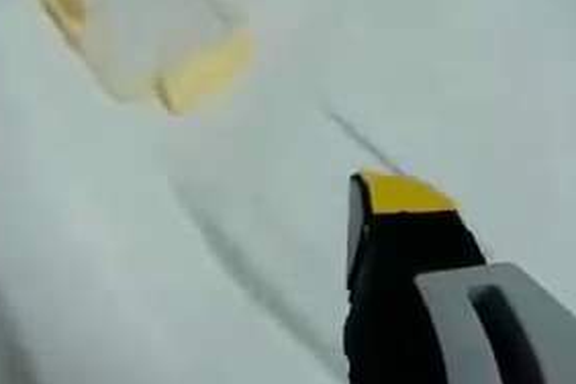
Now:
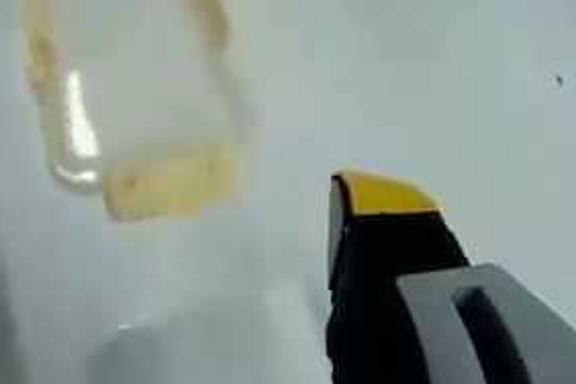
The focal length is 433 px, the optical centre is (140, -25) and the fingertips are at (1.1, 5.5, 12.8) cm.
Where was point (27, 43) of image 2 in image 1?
[47, 11]
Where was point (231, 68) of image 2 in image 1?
out of view
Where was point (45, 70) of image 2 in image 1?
[78, 24]
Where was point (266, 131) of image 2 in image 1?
[258, 29]
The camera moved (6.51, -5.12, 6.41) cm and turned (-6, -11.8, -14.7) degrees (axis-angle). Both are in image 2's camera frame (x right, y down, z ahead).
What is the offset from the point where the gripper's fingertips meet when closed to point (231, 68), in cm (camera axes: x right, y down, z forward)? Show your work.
In image 1: out of view, so can't triangulate
Depth by eye ≈ 24.5 cm
Right of the camera ≈ 5.3 cm
Down from the camera ≈ 5.4 cm
Offset = (right, down, depth) - fingertips = (5.3, 5.4, 24.5) - (1.1, 5.5, 12.8) = (4.2, -0.1, 11.7) cm
Between the fingers? no
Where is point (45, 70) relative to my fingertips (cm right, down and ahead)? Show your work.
In image 1: (78, 24)
Lens distortion: small
Corrected for the turn = (78, 24) rotated by (6, 11.8, 14.7) degrees = (162, -27)
Parallax in x = 162 - 45 = 117 px
Pixels from centre = 162 - 140 = 22 px
Depth = (focal length × move right - pixels from centre × move ahead) / parallax = (433 × 6.51 - 22 × 6.41) / 117 = (2818.83 - 141.02) / 117 = 2677.81 / 117 = 22.9 cm
Right of the camera ≈ -5.2 cm
Down from the camera ≈ 5.2 cm
Offset = (right, down, depth) - fingertips = (-5.2, 5.2, 22.9) - (1.1, 5.5, 12.8) = (-6.3, -0.3, 10.1) cm
Between the fingers? no
